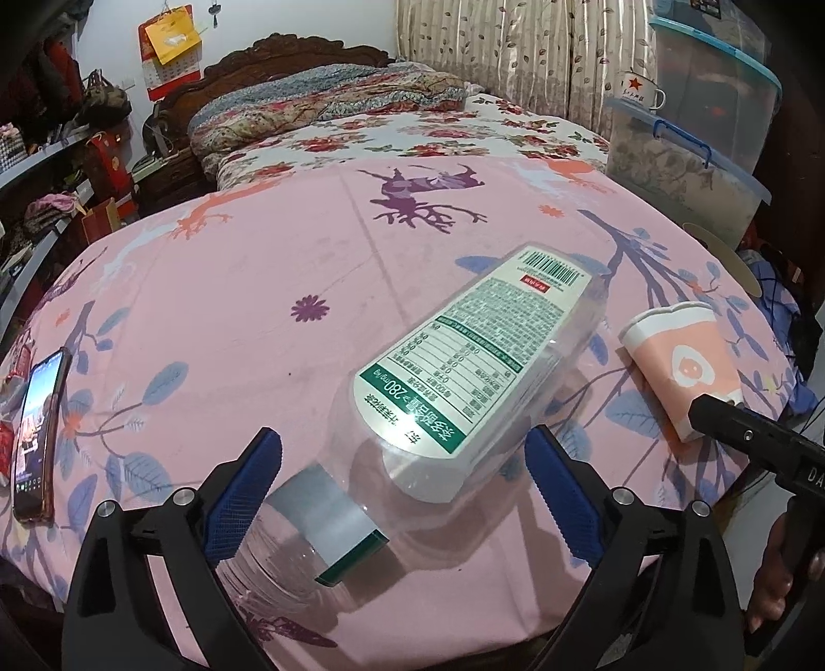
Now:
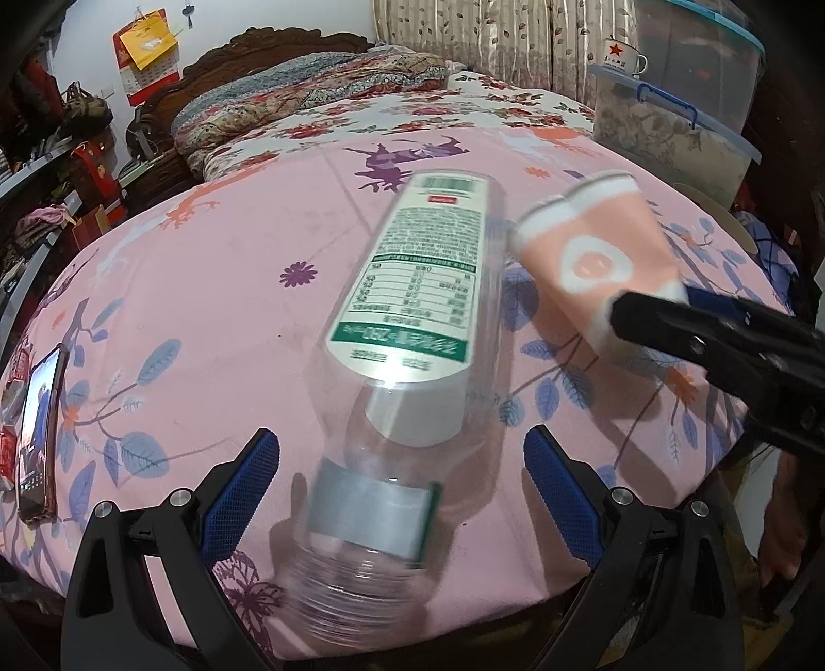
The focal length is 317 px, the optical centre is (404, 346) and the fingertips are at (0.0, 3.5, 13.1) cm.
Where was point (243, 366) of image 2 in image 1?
[250, 401]
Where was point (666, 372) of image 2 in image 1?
[661, 430]
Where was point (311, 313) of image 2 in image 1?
[320, 353]
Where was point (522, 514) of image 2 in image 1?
[517, 561]
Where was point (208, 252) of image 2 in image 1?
[218, 271]
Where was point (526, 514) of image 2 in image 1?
[522, 559]
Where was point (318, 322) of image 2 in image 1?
[326, 364]
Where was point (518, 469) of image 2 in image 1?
[517, 520]
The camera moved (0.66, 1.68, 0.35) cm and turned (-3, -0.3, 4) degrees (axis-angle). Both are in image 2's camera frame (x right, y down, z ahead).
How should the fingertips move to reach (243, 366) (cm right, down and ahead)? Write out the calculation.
In image 1: (250, 401)
Lens distortion: too large to triangulate
Estimated depth ≈ 16.0 cm
Right of the camera ≈ -9.0 cm
Down from the camera ≈ 1.1 cm
From the fingertips = (right, down, depth) − fingertips = (-9.0, 1.1, 16.0) − (0.0, 3.5, 13.1) = (-9.0, -2.4, 2.9) cm
Between the fingers? no
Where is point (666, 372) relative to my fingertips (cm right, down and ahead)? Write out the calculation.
In image 1: (661, 430)
Lens distortion: too large to triangulate
Estimated depth ≈ 14.5 cm
Right of the camera ≈ 16.1 cm
Down from the camera ≈ 1.6 cm
From the fingertips = (right, down, depth) − fingertips = (16.1, 1.6, 14.5) − (0.0, 3.5, 13.1) = (16.1, -1.9, 1.4) cm
Between the fingers? no
